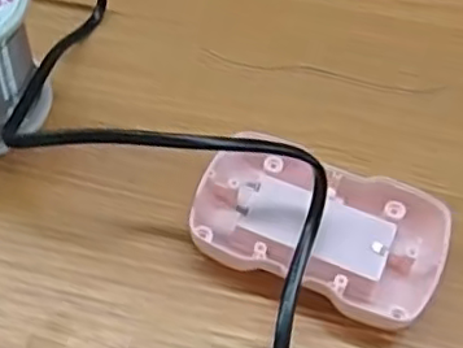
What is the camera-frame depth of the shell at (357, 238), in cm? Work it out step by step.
Opposite edges: (200, 178), (442, 276)
Physical size parallel to the image plane ≈ 9.6 cm
Size in pixels = √((442 - 200)² + (276 - 178)²) = 261 px
Focal length ≈ 730 px
Depth = focal length · physical size / size in pixels = 730 · 9.6 / 261 = 26.9 cm
